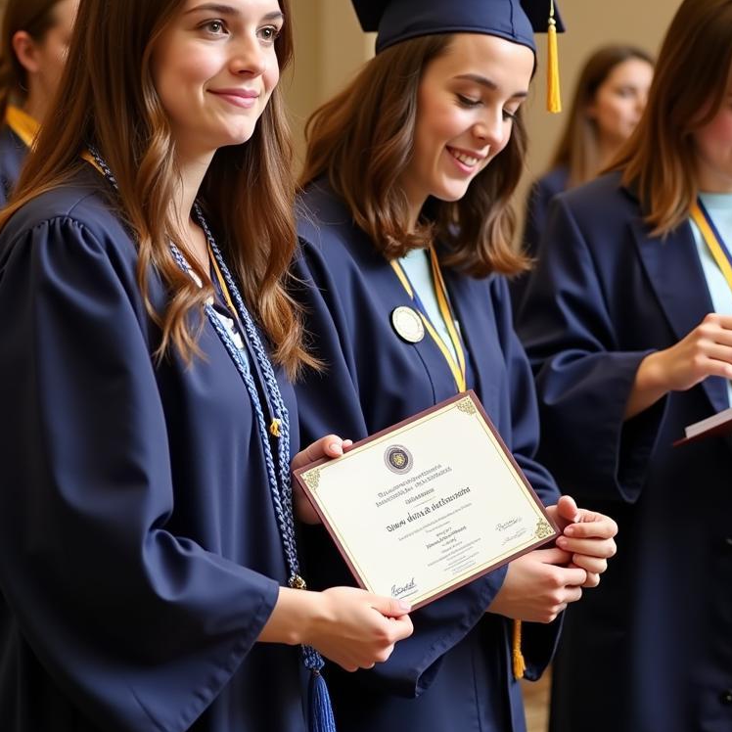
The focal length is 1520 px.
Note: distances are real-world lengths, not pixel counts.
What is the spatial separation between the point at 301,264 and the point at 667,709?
1.10 metres

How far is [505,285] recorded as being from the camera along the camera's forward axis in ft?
8.39

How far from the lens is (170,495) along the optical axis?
170 centimetres

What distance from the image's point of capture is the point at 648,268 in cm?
273

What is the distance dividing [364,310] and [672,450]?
730 millimetres

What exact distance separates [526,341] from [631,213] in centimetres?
30

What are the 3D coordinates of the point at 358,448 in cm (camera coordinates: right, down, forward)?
(-1, 11, 196)

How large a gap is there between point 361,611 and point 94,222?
548 millimetres

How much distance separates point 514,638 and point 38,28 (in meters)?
1.69

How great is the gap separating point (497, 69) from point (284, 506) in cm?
81

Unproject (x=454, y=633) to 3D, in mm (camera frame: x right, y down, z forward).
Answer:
(125, 377, 2162)

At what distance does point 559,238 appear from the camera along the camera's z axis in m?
2.82

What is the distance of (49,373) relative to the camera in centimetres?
166

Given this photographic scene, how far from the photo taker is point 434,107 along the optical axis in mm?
2324

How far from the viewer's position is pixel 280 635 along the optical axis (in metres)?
1.77

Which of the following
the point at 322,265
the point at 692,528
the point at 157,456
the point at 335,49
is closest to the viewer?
the point at 157,456

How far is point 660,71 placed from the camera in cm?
279

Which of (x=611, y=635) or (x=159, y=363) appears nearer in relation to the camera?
(x=159, y=363)

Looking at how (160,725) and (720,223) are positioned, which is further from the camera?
(720,223)

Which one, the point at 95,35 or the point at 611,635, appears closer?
the point at 95,35

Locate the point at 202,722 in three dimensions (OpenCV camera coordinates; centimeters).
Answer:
(-19, 42, 180)

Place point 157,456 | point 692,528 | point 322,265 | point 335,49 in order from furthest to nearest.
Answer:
point 335,49 → point 692,528 → point 322,265 → point 157,456

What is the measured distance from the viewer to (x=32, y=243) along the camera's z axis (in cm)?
169
